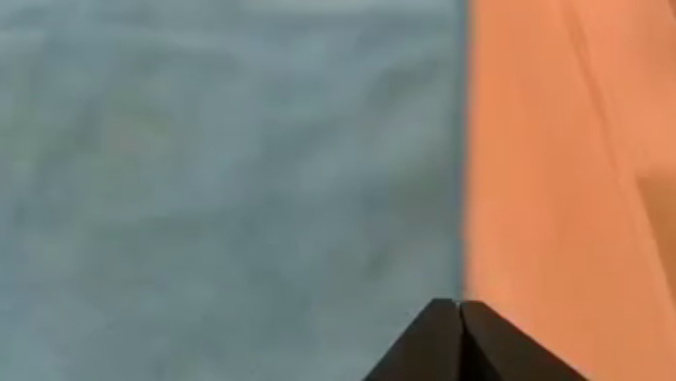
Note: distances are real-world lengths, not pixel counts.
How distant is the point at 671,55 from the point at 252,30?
0.16 m

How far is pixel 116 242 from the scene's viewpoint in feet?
0.68

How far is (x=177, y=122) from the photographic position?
0.761ft

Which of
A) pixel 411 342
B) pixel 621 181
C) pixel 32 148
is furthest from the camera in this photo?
pixel 32 148

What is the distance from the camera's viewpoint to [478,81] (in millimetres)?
232

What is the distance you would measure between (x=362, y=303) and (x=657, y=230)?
97 mm

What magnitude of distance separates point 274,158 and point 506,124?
0.08 meters

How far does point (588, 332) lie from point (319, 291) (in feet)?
0.27

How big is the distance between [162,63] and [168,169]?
0.160ft

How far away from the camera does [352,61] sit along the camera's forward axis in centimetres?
24.1

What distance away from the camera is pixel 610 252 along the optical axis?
191 mm

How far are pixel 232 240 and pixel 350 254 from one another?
0.04 metres

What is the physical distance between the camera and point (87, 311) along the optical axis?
0.643ft

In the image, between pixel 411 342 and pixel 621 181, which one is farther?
pixel 621 181

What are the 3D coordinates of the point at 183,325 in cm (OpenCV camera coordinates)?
(-4.5, 4.0, 19.1)

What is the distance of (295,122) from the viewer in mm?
228

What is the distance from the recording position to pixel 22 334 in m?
0.19

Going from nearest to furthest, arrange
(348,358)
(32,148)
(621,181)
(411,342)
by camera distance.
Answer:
(411,342), (348,358), (621,181), (32,148)

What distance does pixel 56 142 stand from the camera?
23.1 centimetres

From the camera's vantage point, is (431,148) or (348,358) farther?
(431,148)

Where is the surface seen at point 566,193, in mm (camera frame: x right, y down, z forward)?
(76, 1, 203)

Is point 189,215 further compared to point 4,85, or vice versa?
point 4,85

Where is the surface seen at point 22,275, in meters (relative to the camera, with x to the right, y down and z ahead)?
(-0.096, 0.026, 0.205)
